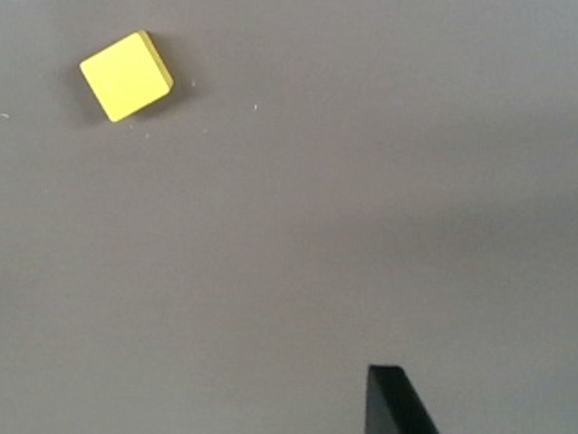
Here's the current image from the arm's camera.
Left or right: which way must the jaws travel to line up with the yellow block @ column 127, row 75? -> left
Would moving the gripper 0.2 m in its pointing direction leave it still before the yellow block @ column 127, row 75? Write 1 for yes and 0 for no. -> 1
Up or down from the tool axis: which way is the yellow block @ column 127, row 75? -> up
